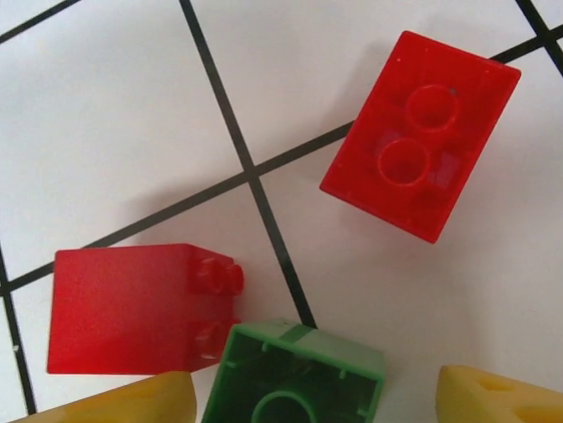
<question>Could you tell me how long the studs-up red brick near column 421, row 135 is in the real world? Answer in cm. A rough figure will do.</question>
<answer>It comes to about 5 cm.</answer>
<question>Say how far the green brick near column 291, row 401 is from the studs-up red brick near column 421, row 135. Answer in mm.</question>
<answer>Roughly 70 mm in a straight line.</answer>
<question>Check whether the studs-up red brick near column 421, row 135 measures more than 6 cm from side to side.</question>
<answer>No.</answer>
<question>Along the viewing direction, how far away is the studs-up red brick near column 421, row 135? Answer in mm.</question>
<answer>I'd say 100 mm.</answer>
